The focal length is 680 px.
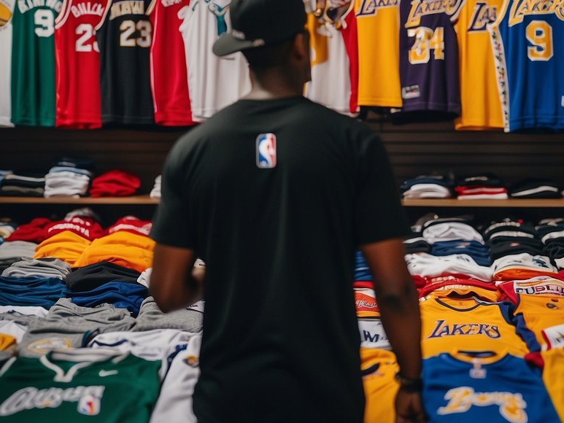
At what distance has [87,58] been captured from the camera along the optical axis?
4058 millimetres

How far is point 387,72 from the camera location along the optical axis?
3.84m

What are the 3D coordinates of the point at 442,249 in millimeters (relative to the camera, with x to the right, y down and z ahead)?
(887, 207, 3737)

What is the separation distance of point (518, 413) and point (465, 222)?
200cm

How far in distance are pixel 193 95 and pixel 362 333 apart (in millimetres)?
1883

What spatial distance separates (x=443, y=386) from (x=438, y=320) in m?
0.56

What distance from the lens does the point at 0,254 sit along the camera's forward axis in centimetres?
379

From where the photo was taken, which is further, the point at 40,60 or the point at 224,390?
the point at 40,60

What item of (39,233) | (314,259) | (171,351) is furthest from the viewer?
(39,233)

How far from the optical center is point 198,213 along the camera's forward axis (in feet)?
5.14

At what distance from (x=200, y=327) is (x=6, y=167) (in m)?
2.44

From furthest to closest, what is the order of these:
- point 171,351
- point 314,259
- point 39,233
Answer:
point 39,233 > point 171,351 > point 314,259

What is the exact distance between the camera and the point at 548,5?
3764 millimetres

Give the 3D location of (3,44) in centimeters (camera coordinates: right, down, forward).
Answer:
(-166, -100, 408)

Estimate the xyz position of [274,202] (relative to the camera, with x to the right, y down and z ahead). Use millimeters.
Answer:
(-16, -21, 1509)

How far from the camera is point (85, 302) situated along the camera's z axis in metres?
3.14

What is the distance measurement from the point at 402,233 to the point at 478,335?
1.28 m

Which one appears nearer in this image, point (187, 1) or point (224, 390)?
point (224, 390)

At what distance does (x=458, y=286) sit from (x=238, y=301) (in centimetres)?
182

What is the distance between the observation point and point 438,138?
4.35 m

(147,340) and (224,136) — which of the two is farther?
(147,340)

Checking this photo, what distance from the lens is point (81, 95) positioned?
407 cm

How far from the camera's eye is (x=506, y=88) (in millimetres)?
3800
